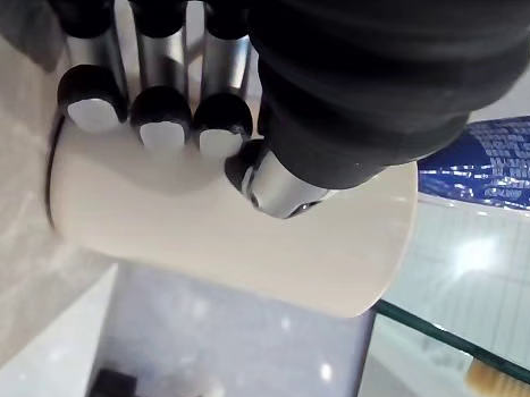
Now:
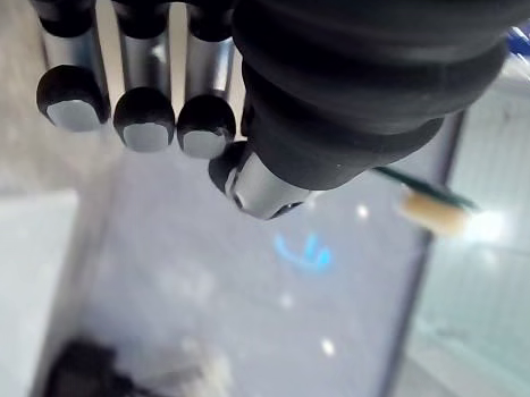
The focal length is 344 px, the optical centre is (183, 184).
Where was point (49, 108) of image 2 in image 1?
moved
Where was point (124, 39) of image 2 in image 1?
on the gripper
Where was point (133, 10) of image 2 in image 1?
on the gripper
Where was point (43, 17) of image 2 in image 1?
on the gripper
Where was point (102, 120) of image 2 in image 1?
on the gripper
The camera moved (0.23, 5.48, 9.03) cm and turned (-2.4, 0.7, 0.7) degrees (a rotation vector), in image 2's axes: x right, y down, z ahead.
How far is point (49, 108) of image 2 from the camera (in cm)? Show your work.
In image 1: it moved, so can't triangulate
Estimated depth ≈ 10.3 cm
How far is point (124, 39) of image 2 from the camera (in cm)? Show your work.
In image 1: it moves with the camera, so can't triangulate
Estimated depth ≈ 11.3 cm
